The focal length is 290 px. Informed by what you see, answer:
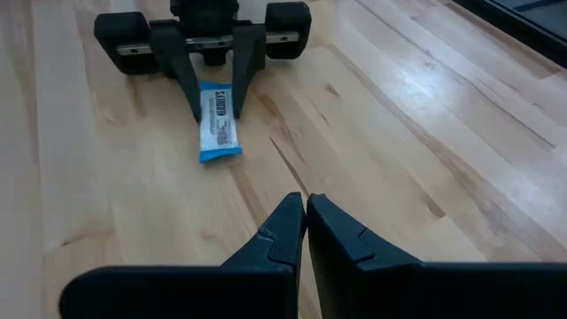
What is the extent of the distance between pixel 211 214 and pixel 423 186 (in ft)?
0.563

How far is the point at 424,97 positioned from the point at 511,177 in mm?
109

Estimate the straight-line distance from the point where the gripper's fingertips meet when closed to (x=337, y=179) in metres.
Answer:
0.131

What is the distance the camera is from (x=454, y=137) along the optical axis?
0.268 meters

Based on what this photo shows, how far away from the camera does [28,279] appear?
0.591ft

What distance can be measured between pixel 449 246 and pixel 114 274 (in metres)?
0.228

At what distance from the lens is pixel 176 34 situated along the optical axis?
0.249 m

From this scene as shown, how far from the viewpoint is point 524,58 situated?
35.1cm

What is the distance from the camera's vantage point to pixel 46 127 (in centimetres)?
25.2

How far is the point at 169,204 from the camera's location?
215 millimetres

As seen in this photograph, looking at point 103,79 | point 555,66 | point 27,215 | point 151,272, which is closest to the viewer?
point 151,272

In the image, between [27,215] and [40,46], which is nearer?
[27,215]

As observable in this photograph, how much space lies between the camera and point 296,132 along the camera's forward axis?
263mm

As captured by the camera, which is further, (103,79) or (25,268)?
(103,79)

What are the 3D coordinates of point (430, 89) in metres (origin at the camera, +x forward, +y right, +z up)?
(0.308, 0.160, 0.077)

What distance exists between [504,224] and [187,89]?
277 mm

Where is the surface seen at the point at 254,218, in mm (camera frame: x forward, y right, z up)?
(212, -20, -43)

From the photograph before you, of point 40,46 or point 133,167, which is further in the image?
point 40,46

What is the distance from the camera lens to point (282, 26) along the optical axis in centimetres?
27.2

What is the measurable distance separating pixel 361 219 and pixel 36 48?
1.265 feet

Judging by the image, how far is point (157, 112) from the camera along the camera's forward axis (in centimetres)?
26.9

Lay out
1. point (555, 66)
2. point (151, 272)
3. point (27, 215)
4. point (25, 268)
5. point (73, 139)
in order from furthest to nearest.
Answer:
point (555, 66) → point (73, 139) → point (27, 215) → point (25, 268) → point (151, 272)

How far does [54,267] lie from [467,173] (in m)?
0.319

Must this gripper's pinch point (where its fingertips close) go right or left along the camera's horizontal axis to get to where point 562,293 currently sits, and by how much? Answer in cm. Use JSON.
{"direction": "right", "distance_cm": 2.4}

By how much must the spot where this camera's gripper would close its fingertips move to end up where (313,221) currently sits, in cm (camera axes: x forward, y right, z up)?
(-2.0, -0.1, 0.0)

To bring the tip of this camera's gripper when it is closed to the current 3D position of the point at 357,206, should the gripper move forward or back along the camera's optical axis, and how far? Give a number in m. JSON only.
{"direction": "forward", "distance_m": 0.112}

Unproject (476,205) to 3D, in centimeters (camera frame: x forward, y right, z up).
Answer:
(22.7, 15.5, -3.6)
